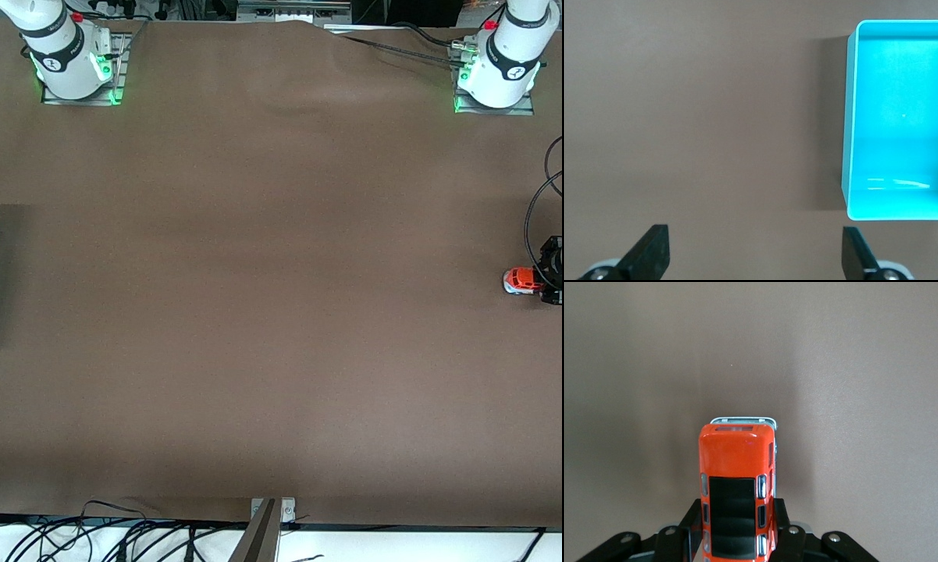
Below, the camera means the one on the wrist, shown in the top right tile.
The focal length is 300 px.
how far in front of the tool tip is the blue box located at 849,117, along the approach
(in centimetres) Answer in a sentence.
Along where the gripper points, the separation between its tips and the blue box located at 849,117 is 33.7 centimetres.
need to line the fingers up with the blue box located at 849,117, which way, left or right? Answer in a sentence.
To center on the blue box located at 849,117, the arm must translate right.
